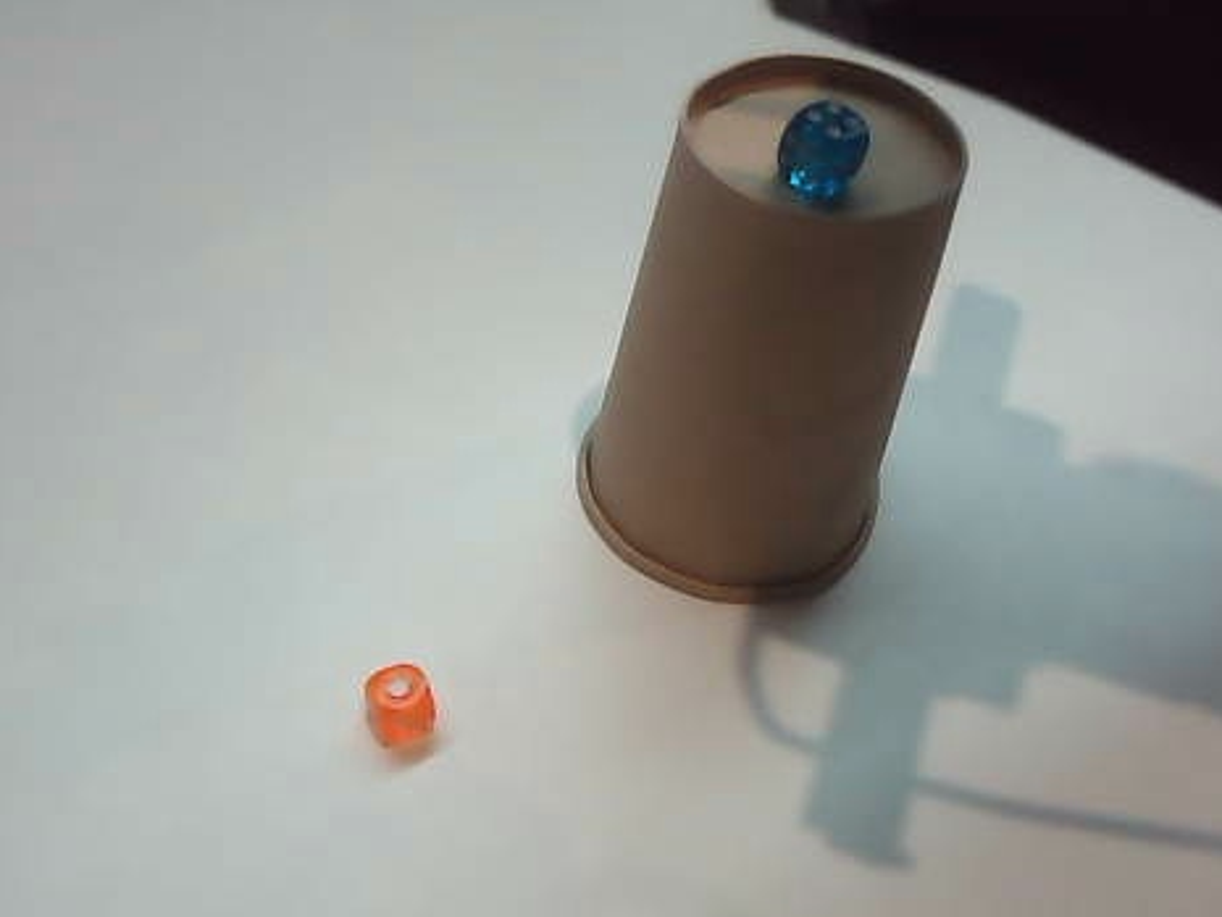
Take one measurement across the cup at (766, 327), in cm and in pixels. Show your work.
Physical span: about 5.7 cm
Edge pixels: (632, 292), (909, 365)
Span in the image = sqrt((909 - 632)^2 + (365 - 292)^2) = 286 px
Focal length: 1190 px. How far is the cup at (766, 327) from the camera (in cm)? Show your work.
Distance = focal length * physical span / span in the image = 1190 * 5.7 / 286 = 23.7 cm
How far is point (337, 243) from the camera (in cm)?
33.3
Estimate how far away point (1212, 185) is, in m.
0.16
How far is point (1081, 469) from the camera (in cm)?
30.4
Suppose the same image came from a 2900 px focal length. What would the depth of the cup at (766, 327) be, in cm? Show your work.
Distance = focal length * physical span / span in the image = 2900 * 5.7 / 286 = 57.8 cm
